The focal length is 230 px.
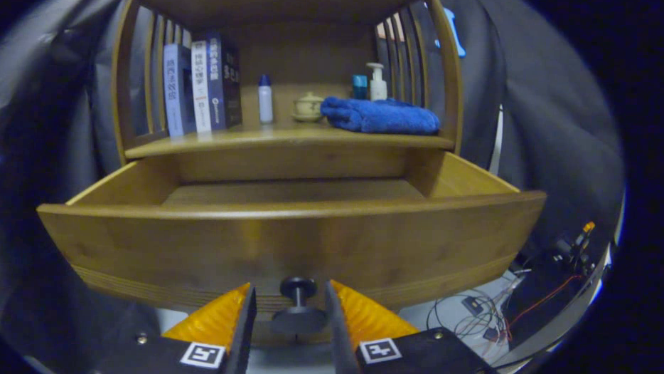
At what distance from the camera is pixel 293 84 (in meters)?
0.591

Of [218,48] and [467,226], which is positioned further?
[218,48]

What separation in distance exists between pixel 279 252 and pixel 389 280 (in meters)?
0.096

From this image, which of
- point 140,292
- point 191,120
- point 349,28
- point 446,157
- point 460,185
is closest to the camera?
point 140,292

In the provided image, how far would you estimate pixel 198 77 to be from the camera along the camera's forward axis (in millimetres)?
397

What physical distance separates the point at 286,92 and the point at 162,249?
587 millimetres

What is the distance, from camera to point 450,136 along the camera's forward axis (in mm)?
359

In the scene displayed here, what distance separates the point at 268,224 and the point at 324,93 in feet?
1.921

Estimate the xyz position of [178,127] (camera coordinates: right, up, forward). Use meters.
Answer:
(-0.322, 0.154, 0.407)

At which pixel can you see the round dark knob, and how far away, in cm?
(297, 288), 15.1 cm

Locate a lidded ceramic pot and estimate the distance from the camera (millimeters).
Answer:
(308, 107), 513 millimeters

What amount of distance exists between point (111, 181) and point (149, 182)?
4.18 inches

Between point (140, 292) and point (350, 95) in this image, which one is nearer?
point (140, 292)

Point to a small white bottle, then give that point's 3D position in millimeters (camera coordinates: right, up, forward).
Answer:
[265,99], at (-149, 241, 502)

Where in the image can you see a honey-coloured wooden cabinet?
(284, 76)

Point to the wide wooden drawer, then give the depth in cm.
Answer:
(291,247), 14.5 cm

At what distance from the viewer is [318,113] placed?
0.523 metres

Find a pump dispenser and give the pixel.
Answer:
[376, 82]

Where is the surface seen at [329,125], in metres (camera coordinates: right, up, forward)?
(-0.002, 0.142, 0.460)

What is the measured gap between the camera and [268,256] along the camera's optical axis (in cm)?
14.6

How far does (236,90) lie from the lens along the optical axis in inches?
20.64

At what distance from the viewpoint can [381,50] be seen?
55.5 cm

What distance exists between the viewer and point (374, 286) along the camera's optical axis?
174mm
